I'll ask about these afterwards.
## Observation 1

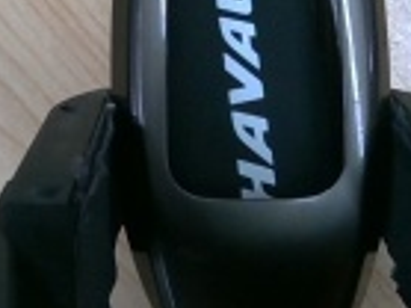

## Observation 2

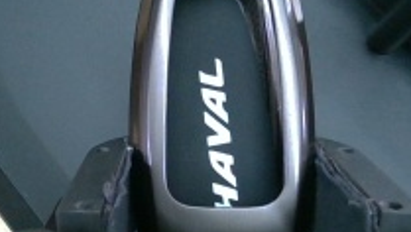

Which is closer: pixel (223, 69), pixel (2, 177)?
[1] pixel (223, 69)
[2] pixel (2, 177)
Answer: 1
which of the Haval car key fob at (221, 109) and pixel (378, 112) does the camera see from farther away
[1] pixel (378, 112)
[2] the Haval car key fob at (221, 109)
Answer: 1
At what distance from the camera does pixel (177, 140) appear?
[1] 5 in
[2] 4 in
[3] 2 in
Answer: 2
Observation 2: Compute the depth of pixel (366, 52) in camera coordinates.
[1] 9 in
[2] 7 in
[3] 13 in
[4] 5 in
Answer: 2
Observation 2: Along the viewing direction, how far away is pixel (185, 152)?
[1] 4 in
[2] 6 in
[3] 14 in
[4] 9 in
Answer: 1
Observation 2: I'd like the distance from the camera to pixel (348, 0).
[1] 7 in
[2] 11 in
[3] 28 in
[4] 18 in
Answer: 1
